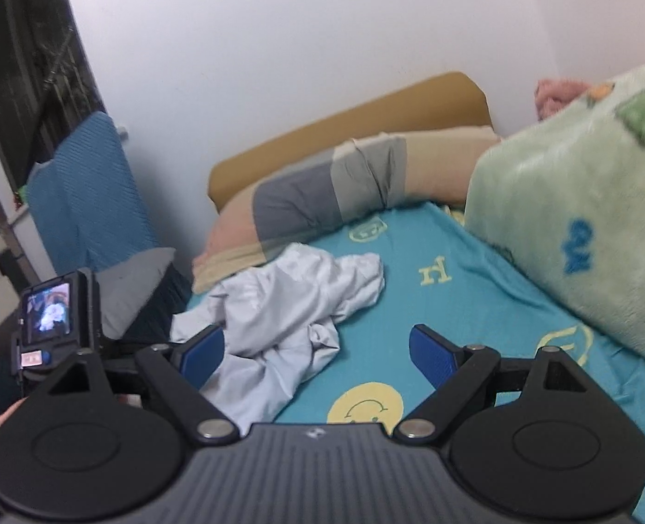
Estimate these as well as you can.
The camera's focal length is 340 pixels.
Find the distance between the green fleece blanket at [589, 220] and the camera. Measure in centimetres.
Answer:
about 23 centimetres
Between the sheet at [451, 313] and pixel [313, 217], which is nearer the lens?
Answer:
the sheet at [451, 313]
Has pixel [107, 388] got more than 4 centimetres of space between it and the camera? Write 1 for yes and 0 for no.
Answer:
1
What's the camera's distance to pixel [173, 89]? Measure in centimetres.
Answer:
about 94 centimetres
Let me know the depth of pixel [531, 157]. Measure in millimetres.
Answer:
about 296 millimetres
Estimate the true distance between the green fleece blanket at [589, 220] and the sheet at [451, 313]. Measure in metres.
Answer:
about 0.17 metres
